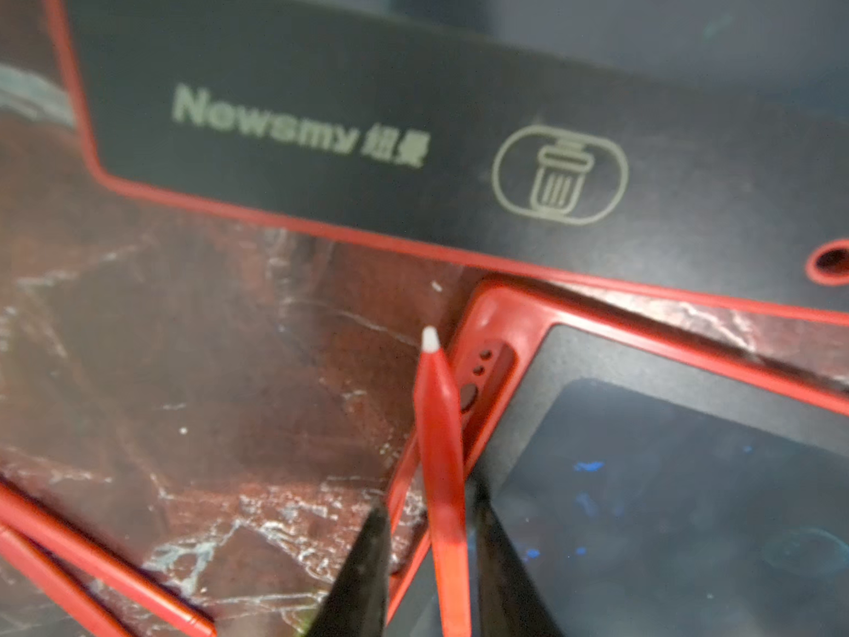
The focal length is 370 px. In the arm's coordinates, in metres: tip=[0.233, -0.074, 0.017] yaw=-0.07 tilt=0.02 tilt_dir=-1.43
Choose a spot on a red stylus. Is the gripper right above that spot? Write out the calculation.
Red stylus: at (437, 400)
Where the gripper would land: (431, 516)
Error right in the picture ~ 0.001 m
Error up in the picture ~ 0.040 m
Picture right, in the arm's axes = (cos(yaw), sin(yaw)) = (cos(-0.07), sin(-0.07)) = (0.998, -0.070)
Picture up, in the arm's axes = (-sin(yaw), cos(yaw)) = (0.070, 0.998)
Move = error right * picture right + error up * picture up = 0.001 * (0.998, -0.070) + 0.040 * (0.070, 0.998) = (0.004, 0.040) m
Target = tip + move = (0.233, -0.074) + (0.004, 0.040) = (0.237, -0.034) m
Distance to move = sqrt(0.004**2 + 0.040**2) = 0.040 m
Lined up (within 0.02 m)? 0.040 >= 0.02, so no
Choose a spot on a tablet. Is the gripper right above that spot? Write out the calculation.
Tablet: at (714, 495)
Where the gripper would land: (431, 516)
Error right in the picture ~ 0.071 m
Error up in the picture ~ 0.007 m
Picture right, in the arm's axes = (cos(yaw), sin(yaw)) = (cos(-0.07), sin(-0.07)) = (0.998, -0.070)
Picture up, in the arm's axes = (-sin(yaw), cos(yaw)) = (0.070, 0.998)
Move = error right * picture right + error up * picture up = 0.071 * (0.998, -0.070) + 0.007 * (0.070, 0.998) = (0.071, 0.002) m
Target = tip + move = (0.233, -0.074) + (0.071, 0.002) = (0.304, -0.072) m
Distance to move = sqrt(0.071**2 + 0.002**2) = 0.071 m
Lined up (within 0.02 m)? 0.071 >= 0.02, so no
